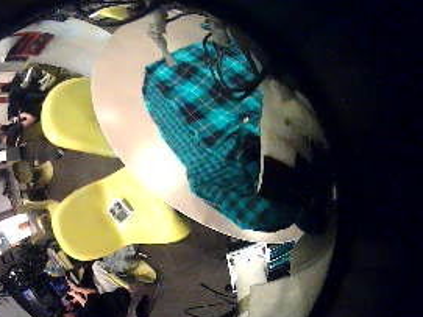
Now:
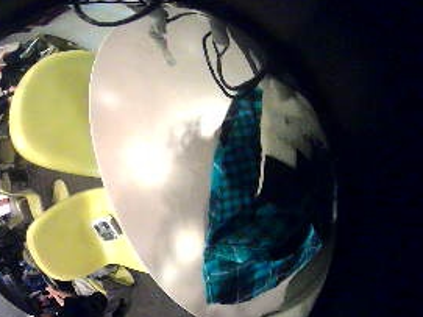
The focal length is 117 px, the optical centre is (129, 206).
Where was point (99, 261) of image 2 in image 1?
[117, 240]
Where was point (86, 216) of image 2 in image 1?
[102, 201]
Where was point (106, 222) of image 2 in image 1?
[119, 202]
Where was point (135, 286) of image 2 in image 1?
[157, 282]
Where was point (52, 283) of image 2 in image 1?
[75, 283]
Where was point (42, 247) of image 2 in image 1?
[65, 226]
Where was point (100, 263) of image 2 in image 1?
[119, 242]
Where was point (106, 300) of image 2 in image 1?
[130, 297]
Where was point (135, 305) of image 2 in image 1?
[159, 303]
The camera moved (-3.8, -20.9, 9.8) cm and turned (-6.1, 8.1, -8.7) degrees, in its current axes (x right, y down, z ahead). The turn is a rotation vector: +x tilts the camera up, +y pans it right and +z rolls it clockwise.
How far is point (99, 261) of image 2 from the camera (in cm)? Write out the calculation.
In image 1: (117, 240)
Lens distortion: too large to triangulate
Depth by eye ≈ 69.2 cm
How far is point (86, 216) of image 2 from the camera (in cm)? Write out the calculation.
In image 1: (102, 201)
Lens distortion: small
Corrected for the turn = (102, 201) rotated by (6.1, -8.1, 8.7) degrees = (86, 182)
Disparity in y = 182 - 216 = -34 px
Pixels from centre = 182 - 206 = -24 px
Depth = (focal length · move down - pixels from centre · move ahead) / disparity = (117 · (-20.9) - (-24) · 9.8) / (-34) = (-2445.3 - (-235.2)) / (-34) = -2210.1 / (-34) = 65.0 cm
